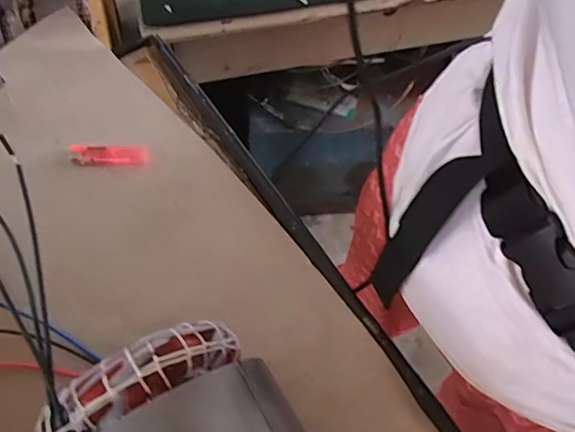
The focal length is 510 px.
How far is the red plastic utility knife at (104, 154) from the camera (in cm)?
52.2
